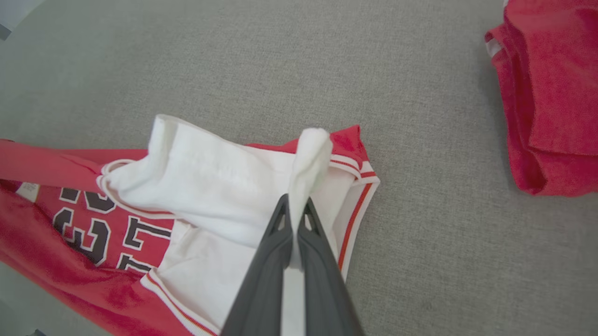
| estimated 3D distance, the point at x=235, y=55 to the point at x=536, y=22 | 9.8 in. |
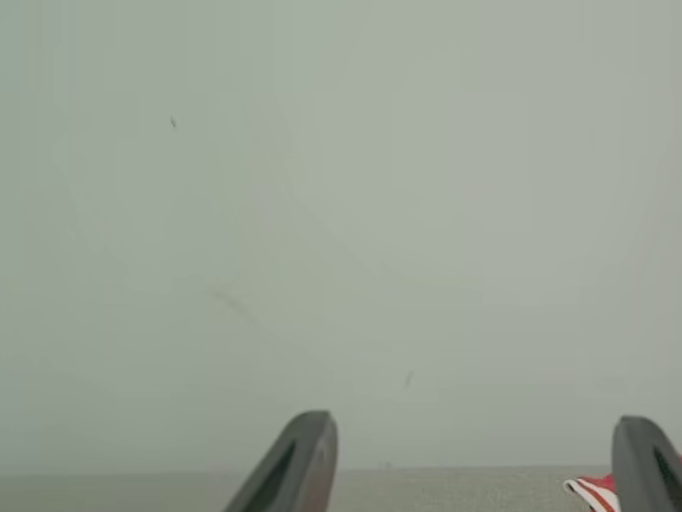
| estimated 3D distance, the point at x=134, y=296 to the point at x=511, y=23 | 16.5 in. |
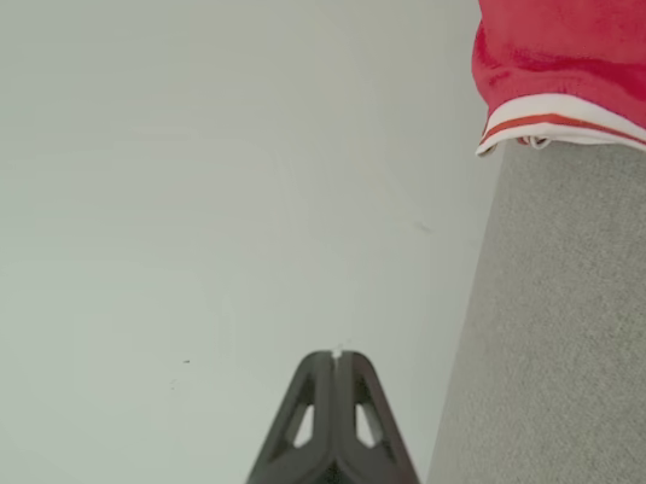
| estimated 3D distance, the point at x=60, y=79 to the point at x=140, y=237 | 4.7 in. |
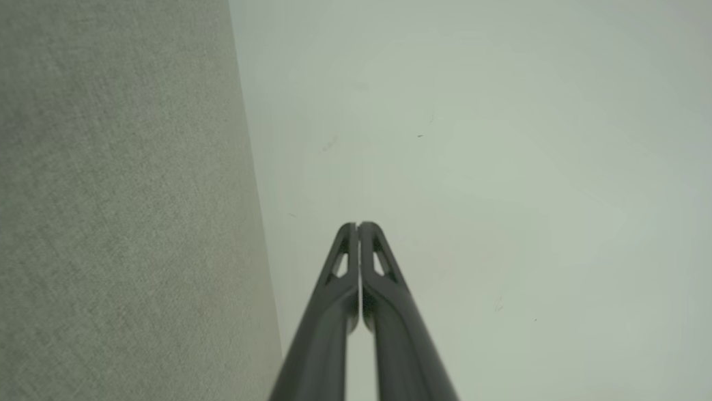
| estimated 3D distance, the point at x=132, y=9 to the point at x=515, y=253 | 28.5 in. |
